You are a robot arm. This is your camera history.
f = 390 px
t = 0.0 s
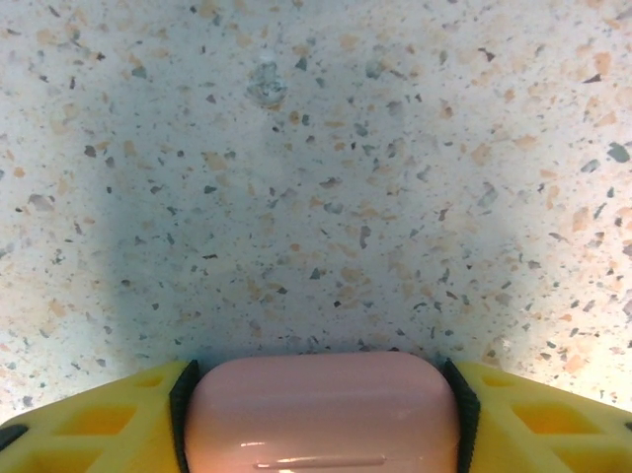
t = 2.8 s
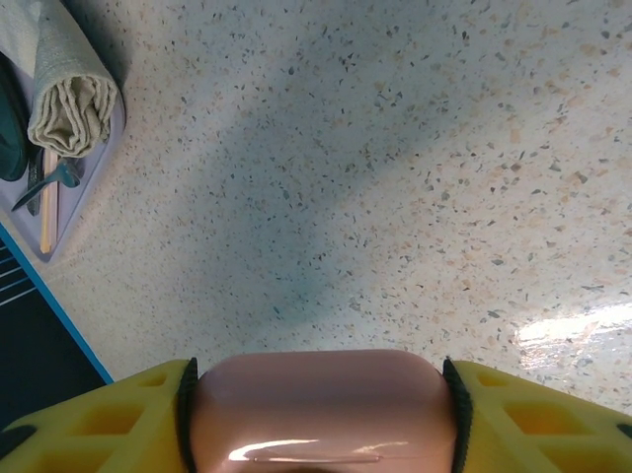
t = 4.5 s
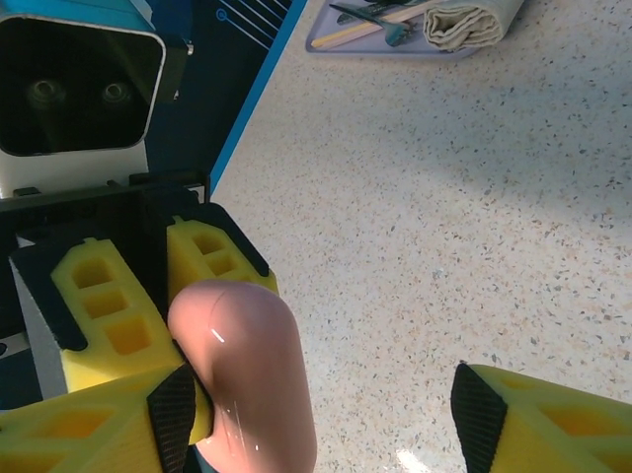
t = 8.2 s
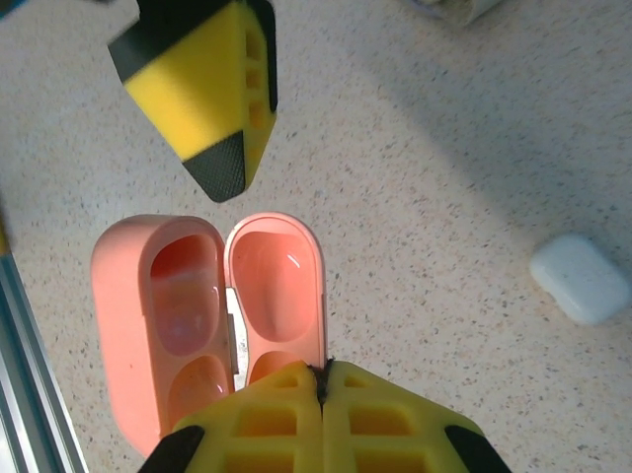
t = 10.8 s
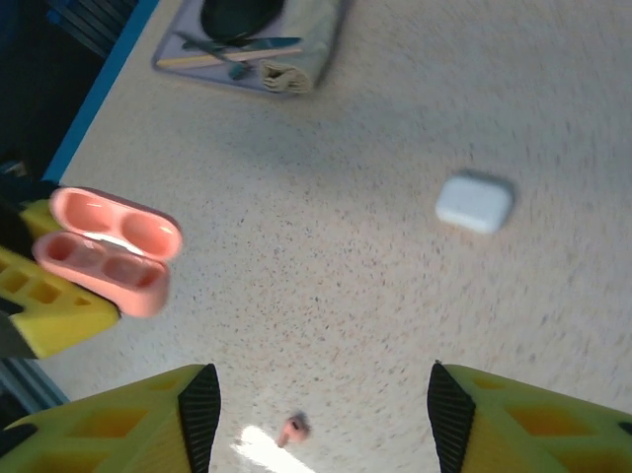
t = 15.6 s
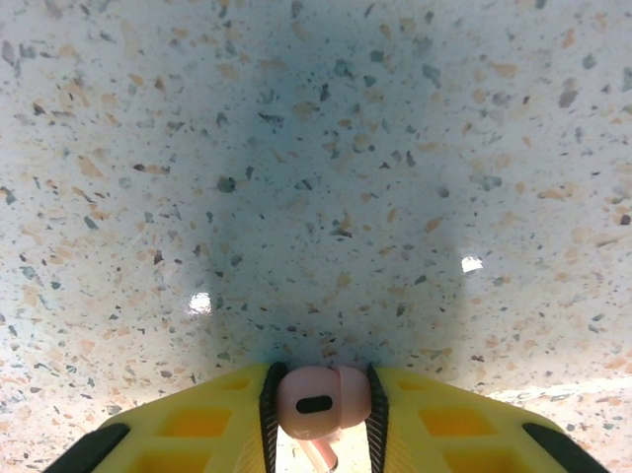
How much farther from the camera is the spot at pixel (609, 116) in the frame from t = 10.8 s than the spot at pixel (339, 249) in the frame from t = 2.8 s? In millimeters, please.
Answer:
112
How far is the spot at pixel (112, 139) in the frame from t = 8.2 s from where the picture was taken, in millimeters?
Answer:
394
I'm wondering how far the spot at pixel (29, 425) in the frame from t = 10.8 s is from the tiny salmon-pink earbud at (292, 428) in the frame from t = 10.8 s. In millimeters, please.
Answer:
312
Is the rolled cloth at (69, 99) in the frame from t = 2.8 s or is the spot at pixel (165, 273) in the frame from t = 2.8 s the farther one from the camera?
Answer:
spot at pixel (165, 273) in the frame from t = 2.8 s
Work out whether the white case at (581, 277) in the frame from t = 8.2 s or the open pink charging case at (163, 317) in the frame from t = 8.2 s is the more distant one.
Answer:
white case
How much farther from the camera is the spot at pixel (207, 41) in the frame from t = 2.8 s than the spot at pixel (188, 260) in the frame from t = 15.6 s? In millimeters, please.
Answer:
115
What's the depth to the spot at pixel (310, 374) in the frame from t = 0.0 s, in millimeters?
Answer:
77
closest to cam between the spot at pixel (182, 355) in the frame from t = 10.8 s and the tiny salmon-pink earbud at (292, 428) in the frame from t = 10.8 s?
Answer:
tiny salmon-pink earbud at (292, 428) in the frame from t = 10.8 s
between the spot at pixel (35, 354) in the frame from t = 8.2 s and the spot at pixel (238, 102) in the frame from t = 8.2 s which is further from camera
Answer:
spot at pixel (35, 354) in the frame from t = 8.2 s
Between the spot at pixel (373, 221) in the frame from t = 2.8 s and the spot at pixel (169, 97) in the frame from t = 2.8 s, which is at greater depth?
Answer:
spot at pixel (169, 97) in the frame from t = 2.8 s
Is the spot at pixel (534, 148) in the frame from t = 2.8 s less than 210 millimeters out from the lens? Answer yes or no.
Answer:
Yes
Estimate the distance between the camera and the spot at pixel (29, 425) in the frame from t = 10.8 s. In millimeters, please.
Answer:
63
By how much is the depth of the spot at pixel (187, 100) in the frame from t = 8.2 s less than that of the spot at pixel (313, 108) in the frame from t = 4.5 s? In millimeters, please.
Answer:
369
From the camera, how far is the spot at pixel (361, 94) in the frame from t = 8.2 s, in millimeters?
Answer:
346
